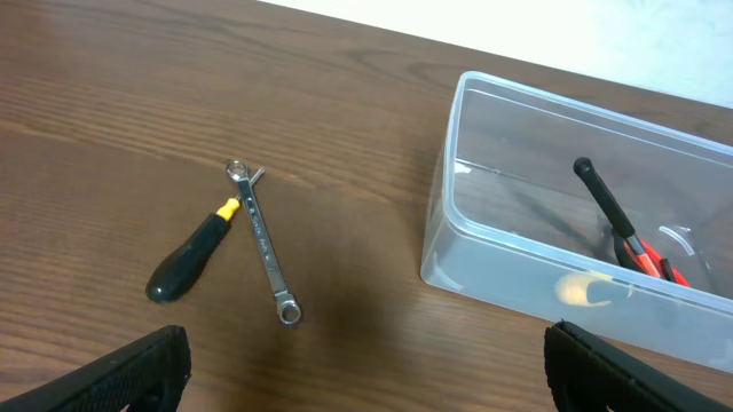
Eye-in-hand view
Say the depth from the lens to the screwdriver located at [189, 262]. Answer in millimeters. It's about 269 mm away.
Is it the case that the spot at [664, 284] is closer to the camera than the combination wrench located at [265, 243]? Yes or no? Yes
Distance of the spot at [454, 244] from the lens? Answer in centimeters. Roughly 24.9 cm from the viewpoint.
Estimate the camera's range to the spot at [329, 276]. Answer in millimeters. Looks like 297 mm.
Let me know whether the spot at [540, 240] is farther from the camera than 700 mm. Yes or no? No
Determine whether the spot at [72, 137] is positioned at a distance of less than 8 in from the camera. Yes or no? No
